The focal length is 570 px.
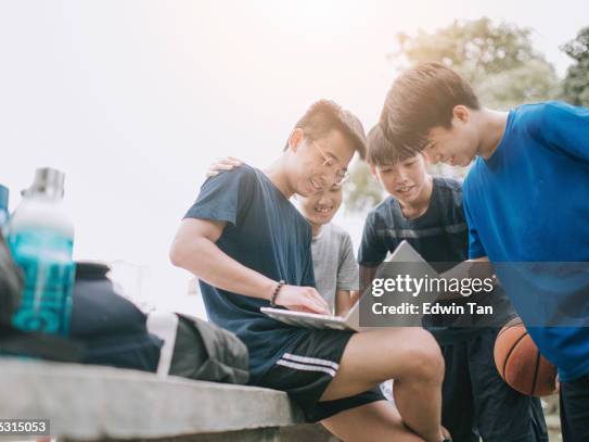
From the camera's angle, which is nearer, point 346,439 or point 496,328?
point 346,439

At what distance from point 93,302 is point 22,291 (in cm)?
24

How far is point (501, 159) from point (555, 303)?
66 cm

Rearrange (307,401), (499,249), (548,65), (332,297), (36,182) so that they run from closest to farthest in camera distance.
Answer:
1. (36,182)
2. (307,401)
3. (499,249)
4. (332,297)
5. (548,65)

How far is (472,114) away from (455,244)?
107 centimetres

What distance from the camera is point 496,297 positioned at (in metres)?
3.38

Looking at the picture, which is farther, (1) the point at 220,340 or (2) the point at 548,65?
(2) the point at 548,65

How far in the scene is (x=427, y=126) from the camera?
2.67 metres

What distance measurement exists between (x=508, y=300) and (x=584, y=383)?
1106 mm

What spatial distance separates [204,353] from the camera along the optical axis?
4.92 ft

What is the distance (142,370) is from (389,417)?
1.31 m

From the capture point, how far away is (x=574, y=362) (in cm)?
222

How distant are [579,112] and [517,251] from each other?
0.62 m

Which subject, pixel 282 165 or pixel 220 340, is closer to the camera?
pixel 220 340

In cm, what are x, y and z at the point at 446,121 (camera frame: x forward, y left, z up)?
(263, -70, 46)

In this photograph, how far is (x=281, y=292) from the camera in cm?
211

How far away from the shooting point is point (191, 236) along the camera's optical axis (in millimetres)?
2138

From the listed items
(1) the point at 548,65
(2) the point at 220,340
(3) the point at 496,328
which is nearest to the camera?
(2) the point at 220,340

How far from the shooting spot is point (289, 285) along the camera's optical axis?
2328 millimetres

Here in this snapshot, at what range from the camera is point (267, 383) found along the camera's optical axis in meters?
2.05

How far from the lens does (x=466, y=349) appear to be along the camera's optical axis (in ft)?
10.9

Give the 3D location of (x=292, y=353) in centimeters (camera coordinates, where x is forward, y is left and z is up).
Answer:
(210, 1, -48)

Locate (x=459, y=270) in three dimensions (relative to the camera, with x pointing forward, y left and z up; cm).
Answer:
(314, -91, -27)
